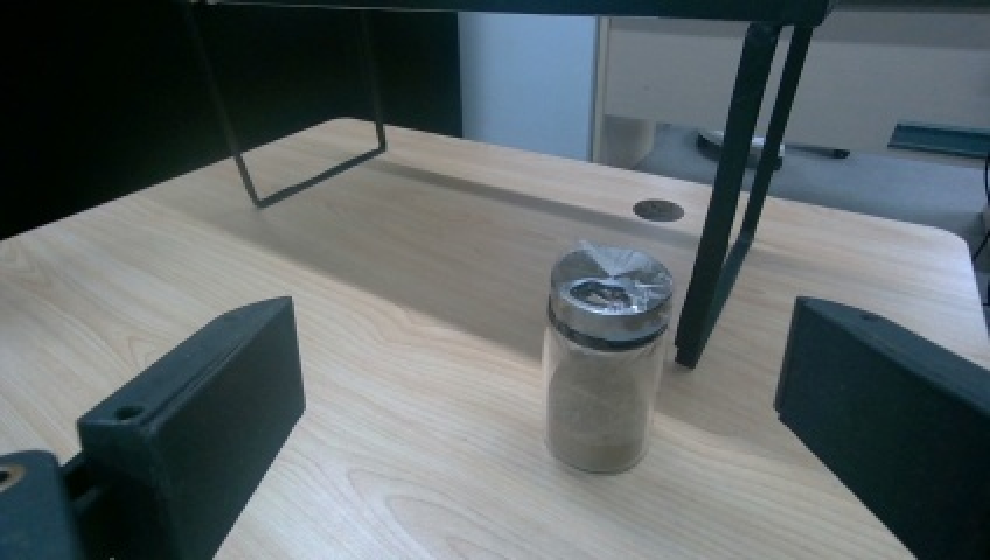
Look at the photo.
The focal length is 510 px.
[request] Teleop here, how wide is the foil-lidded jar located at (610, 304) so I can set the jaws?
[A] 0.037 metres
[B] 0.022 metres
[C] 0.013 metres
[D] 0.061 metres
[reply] D
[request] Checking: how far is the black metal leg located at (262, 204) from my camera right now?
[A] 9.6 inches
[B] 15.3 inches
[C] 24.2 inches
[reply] C
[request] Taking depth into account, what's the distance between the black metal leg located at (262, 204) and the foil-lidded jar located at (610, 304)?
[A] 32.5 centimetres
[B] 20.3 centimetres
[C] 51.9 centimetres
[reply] C
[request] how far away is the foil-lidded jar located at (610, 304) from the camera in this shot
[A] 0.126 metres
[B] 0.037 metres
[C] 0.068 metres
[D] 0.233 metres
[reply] D
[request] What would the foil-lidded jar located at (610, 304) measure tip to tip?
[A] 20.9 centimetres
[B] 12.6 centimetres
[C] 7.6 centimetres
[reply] B
